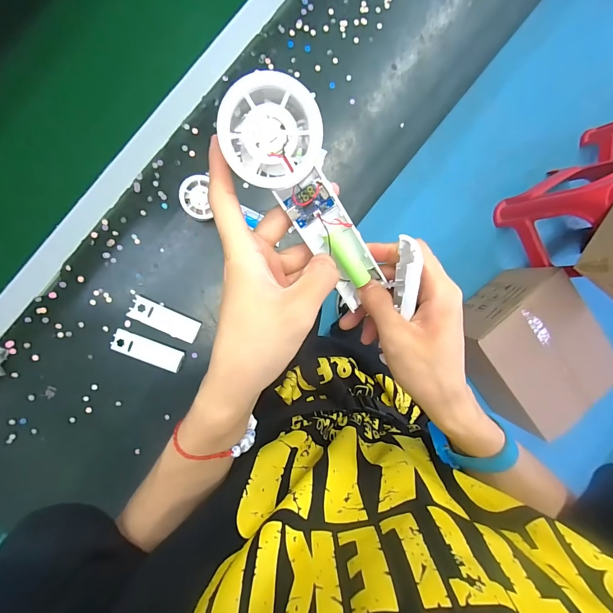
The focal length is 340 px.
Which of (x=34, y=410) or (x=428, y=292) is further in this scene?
(x=34, y=410)

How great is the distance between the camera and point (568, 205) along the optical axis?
108.4 cm

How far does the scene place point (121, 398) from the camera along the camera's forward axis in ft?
1.709

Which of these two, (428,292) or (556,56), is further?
(556,56)

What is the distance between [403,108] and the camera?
54.7cm

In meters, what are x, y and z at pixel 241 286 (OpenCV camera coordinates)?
(-0.038, -0.012, 0.198)

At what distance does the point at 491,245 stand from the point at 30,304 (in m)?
1.469

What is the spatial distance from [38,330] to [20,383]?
0.082 m

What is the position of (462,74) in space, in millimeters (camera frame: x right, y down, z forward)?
(257, -380, 553)

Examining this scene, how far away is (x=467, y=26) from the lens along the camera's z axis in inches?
21.44

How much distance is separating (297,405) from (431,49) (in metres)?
0.590

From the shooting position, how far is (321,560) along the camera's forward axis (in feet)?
0.626

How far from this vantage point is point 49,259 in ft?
1.597

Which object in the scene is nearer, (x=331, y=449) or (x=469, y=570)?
(x=469, y=570)

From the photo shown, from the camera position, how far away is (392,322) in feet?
0.752

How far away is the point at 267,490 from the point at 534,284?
1.200m

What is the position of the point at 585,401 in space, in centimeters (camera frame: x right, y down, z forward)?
(94.5, 32.3, 114.0)

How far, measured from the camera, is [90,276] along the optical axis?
500mm

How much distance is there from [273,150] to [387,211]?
1275 millimetres

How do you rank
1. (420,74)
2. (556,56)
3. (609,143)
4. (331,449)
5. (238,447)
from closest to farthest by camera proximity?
1. (238,447)
2. (331,449)
3. (420,74)
4. (609,143)
5. (556,56)

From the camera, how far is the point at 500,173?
4.228 ft

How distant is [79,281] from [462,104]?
1.347 meters

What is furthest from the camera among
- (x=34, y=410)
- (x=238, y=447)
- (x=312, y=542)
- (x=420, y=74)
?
(x=420, y=74)
